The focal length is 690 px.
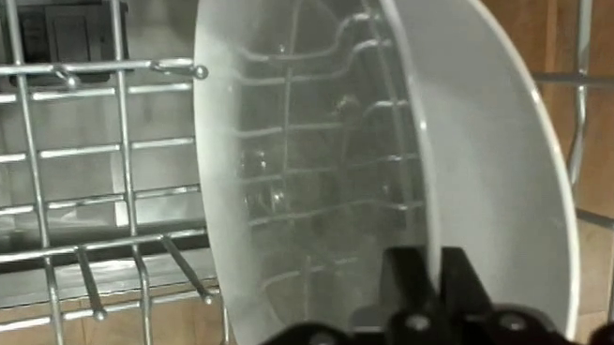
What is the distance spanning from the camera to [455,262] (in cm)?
15.6

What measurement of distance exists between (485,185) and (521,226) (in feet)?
0.056

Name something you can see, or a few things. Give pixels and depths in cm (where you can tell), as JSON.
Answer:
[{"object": "wire rack", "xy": [39, 163]}, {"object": "white plate", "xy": [302, 134], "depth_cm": 24.6}]

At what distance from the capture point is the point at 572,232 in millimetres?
185

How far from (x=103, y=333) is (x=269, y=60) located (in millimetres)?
797

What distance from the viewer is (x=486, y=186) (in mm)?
208

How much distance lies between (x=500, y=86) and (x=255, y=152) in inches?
4.19

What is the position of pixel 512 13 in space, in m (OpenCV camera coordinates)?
(0.314, -0.241, 1.076)

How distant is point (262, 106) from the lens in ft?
0.860

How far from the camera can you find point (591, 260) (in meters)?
1.212

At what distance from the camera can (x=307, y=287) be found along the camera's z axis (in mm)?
252

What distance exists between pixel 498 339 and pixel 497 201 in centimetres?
9.1

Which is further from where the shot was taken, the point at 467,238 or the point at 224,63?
the point at 224,63

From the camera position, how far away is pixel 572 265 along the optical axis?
0.606 ft

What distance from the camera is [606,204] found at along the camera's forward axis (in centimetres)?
120.4

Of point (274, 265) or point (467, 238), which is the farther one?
point (274, 265)

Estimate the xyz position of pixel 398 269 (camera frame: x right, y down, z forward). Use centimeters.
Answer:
(2.0, 2.2, 15.2)

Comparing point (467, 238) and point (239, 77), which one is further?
point (239, 77)
